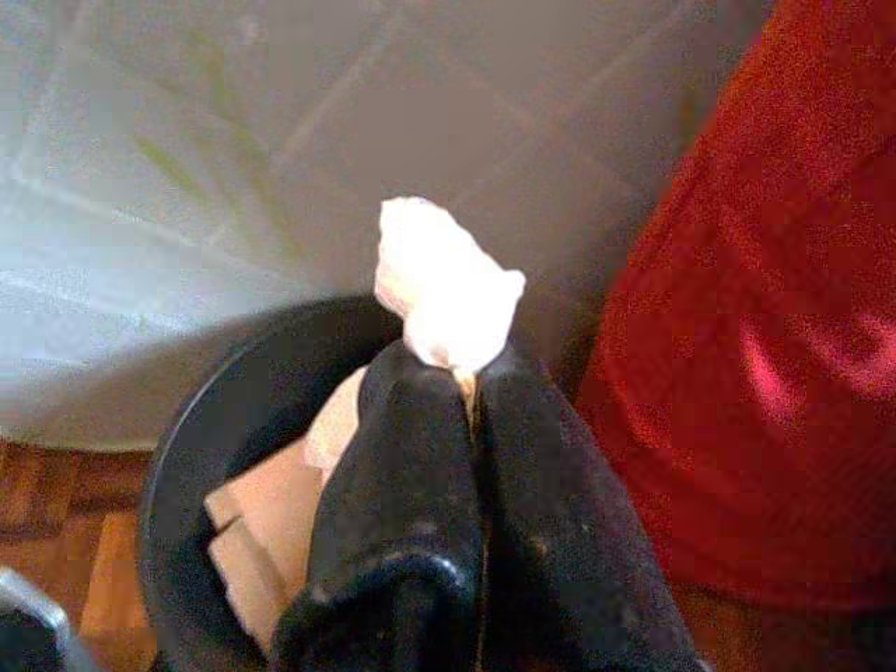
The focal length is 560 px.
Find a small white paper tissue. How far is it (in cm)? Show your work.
Position in the image: (452, 294)
Endpoints: (381, 242), (504, 344)
Apparent span = √((504 - 381)² + (344 - 242)²) = 160 px
Physical span ≈ 2.4 cm
Depth = focal length × physical span / apparent span = 560 × 2.4 / 160 = 8.4 cm
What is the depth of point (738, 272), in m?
0.236
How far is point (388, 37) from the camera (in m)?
0.260
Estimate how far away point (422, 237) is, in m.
0.085
